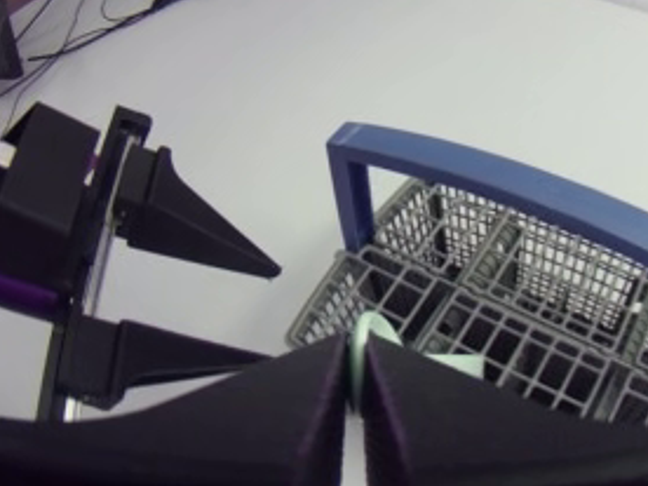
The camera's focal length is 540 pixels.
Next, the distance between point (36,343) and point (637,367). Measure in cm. 51.0 cm
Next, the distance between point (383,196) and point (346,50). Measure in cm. 25.8 cm
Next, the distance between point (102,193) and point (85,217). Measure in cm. 1.6 cm
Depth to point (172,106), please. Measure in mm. 662 mm
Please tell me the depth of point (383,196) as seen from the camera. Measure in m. 0.486 m
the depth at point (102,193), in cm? 22.1 cm
